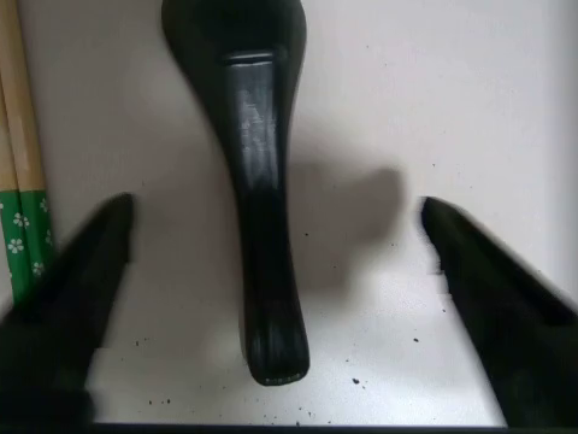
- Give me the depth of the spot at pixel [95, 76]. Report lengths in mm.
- 136 millimeters
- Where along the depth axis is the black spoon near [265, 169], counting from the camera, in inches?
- 5.2 inches
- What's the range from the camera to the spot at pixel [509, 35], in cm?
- 16.1 centimeters
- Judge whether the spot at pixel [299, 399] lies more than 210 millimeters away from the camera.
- No
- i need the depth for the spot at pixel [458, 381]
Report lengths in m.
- 0.168 meters
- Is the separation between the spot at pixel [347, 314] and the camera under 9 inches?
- Yes
